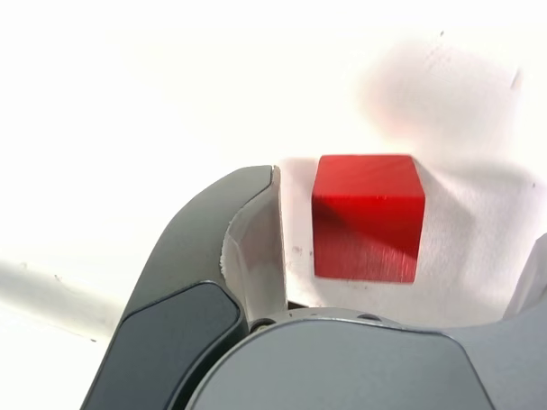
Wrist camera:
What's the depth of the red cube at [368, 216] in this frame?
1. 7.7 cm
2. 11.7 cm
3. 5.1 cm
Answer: 2
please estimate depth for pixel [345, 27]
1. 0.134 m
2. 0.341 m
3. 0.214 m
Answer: 1
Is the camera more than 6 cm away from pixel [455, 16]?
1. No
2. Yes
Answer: 2
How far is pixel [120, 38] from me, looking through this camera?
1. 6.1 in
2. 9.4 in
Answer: 1
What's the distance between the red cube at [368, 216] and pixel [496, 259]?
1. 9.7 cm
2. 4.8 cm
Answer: 1
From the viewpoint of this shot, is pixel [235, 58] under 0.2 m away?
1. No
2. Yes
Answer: 2
